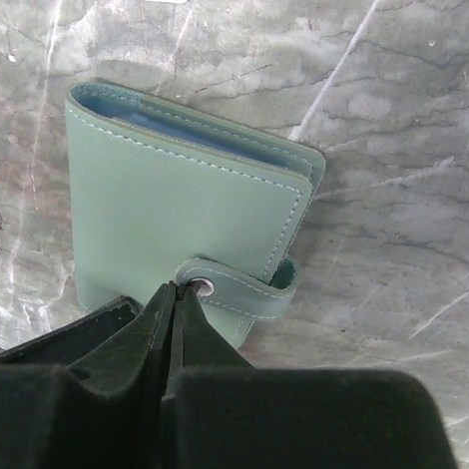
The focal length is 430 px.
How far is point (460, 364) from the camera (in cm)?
16.1
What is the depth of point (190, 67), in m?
0.121
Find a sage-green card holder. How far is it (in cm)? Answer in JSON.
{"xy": [193, 187], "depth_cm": 12.4}
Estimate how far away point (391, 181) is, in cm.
12.3
